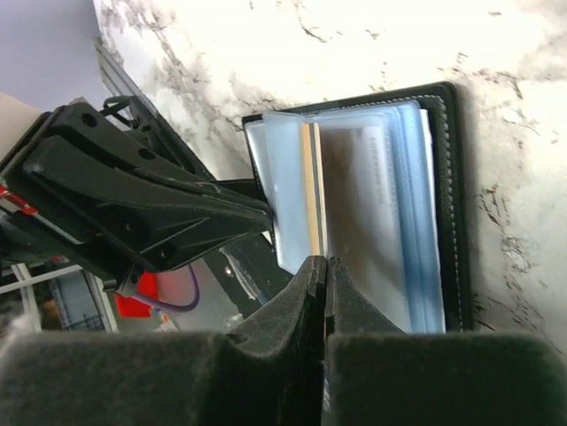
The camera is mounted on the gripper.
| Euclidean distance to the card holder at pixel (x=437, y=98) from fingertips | 7 centimeters |
